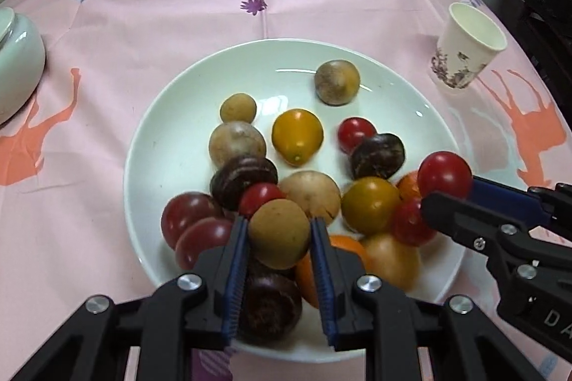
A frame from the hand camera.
- Does nudging the paper cup on its left side, as the camera sees it, move it farther or closer, relative to the small round yellow-brown fruit seen at <278, 230>?
- farther
- From the camera's view, to catch the small round yellow-brown fruit seen at <278, 230> before it topples sideways into the paper cup, put the support on its right or left side?
- right
- With the gripper at the image centre, which of its sides is less likely to bump the tomato seen at <445, 171>, left or right?
- left
- Imagine arms parked at each side of the frame. Which arm, left or right, would need to stretch more to reach the tomato seen at <445, 171>?
- left
- Which way should the camera pan to push the white oval plate seen at <167, 162> further from the centre of the view, left or right?
- right
- A robot ignoring depth compares the image sizes of the tomato seen at <445, 171> and the paper cup. Would it underestimate or overestimate the true size of the paper cup relative to the tomato seen at <445, 171>?
- underestimate
